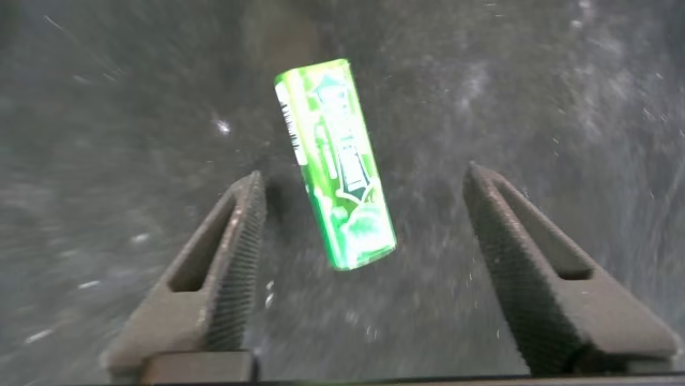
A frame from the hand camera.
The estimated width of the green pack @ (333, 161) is 29 mm.
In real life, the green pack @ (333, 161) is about 83 mm long.
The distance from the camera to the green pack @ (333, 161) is 137 mm.
